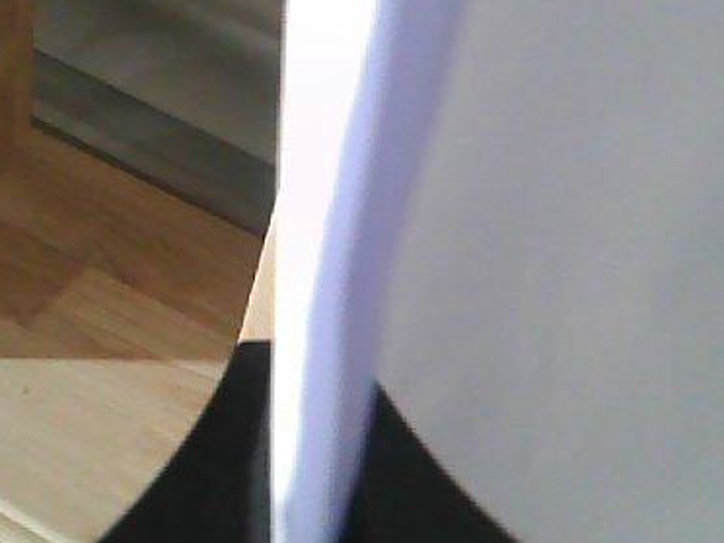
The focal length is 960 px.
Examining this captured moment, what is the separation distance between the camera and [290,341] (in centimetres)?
10.7

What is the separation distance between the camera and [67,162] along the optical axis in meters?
0.795

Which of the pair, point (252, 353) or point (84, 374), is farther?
point (84, 374)

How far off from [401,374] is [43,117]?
0.665m

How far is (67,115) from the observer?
2.968 ft

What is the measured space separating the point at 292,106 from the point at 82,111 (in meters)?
0.865

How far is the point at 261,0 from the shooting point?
77.2 cm

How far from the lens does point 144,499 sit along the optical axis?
0.082 meters

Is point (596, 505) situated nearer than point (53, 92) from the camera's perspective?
Yes

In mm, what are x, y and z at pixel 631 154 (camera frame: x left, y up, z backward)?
(-87, 38, -318)

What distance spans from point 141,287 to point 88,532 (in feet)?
0.646

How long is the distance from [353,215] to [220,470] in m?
0.027

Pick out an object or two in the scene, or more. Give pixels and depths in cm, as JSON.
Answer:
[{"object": "paper", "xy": [643, 121], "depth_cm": 31.2}]

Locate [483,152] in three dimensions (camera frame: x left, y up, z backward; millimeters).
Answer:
(-42, 41, -333)

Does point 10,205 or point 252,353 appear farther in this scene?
point 10,205

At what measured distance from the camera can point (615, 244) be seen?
1.095ft

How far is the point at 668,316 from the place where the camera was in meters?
0.344

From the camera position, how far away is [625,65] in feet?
1.001
